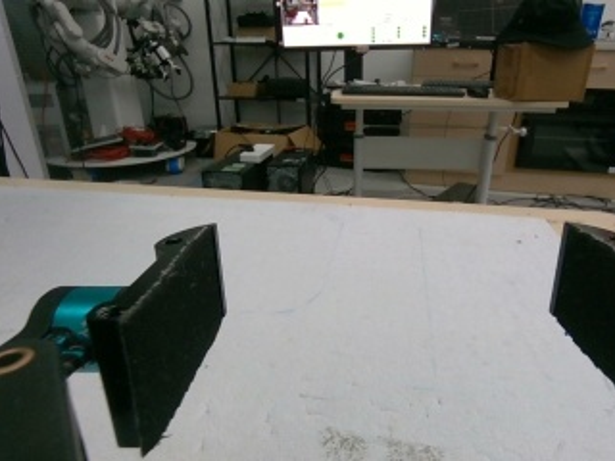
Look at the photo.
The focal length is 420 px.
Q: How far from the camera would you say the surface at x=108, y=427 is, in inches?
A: 7.5 in
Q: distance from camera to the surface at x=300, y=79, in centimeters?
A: 310.5 cm
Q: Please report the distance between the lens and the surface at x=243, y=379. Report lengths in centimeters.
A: 21.3 cm
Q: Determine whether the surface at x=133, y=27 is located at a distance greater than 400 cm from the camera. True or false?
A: false
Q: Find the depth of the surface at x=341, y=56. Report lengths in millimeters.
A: 3101 mm
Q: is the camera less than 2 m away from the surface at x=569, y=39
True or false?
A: true
